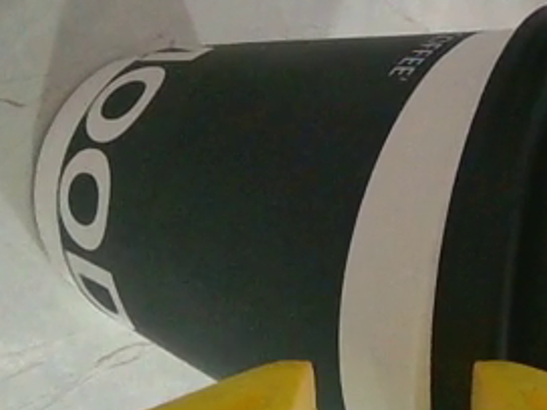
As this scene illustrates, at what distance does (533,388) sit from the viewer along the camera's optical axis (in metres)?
0.081

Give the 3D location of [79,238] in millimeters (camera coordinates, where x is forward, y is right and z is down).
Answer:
(169, -39, 6)

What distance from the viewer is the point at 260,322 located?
0.123 m

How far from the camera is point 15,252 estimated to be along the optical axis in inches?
7.12

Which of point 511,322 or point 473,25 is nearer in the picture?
point 511,322

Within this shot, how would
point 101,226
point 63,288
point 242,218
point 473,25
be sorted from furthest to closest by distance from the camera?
1. point 473,25
2. point 63,288
3. point 101,226
4. point 242,218

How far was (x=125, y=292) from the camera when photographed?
15.8 cm

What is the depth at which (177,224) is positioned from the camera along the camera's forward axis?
0.454ft

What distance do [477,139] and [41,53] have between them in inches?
4.30

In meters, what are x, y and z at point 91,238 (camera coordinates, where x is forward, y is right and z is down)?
(0.164, -0.035, 0.006)

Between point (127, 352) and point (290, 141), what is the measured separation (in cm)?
10.4

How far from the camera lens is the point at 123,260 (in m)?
0.154

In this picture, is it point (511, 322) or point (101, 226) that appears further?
point (101, 226)

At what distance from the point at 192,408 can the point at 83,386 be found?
0.127 meters

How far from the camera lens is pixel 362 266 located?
107 millimetres

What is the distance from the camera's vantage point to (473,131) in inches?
4.01

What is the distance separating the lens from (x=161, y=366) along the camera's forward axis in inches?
8.58

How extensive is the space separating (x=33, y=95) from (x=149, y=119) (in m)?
0.036

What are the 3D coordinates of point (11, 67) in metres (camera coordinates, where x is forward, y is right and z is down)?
(0.171, -0.054, -0.029)

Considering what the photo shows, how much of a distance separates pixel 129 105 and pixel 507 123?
0.087m

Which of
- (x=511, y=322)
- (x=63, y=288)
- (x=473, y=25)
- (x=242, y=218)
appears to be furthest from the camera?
(x=473, y=25)

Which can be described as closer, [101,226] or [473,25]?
[101,226]
